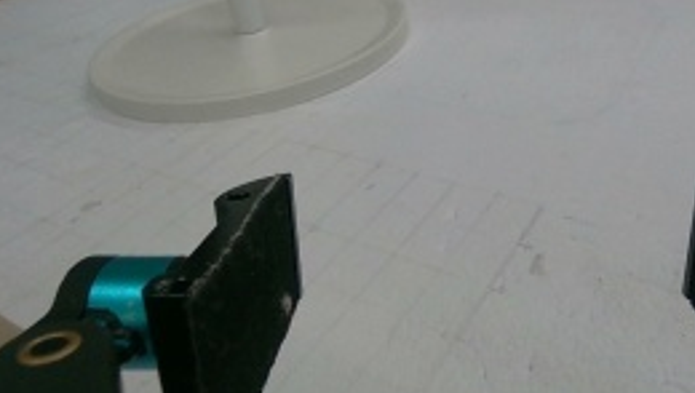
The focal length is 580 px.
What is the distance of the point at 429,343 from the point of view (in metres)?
0.179

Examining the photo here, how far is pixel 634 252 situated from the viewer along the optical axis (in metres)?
0.190

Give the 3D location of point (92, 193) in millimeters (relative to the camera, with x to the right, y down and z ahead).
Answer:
(-116, -1, 287)

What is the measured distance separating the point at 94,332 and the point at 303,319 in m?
0.131

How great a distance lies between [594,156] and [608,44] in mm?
120

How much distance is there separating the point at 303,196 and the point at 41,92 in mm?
237

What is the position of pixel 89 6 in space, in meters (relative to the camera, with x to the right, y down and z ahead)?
(-0.227, -0.170, 0.554)

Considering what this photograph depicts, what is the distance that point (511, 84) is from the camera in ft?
0.994

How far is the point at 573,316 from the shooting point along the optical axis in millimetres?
175

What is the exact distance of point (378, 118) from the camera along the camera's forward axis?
29.7 cm

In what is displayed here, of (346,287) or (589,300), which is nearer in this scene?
(589,300)

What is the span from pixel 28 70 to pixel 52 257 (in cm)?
24.1

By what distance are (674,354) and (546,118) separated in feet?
0.460

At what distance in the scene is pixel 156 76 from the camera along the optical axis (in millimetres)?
361

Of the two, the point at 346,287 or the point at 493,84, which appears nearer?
the point at 346,287

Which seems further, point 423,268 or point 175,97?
point 175,97

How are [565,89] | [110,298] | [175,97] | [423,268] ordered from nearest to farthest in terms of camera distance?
[110,298] < [423,268] < [565,89] < [175,97]

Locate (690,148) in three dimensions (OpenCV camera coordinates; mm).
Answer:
(147, -21, 231)

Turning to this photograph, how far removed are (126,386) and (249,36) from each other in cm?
26.0

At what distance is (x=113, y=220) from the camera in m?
0.266

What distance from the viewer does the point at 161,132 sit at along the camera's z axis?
32.5 centimetres

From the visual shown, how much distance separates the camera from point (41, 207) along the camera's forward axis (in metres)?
0.285

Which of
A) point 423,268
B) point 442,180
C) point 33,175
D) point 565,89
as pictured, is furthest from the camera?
point 33,175
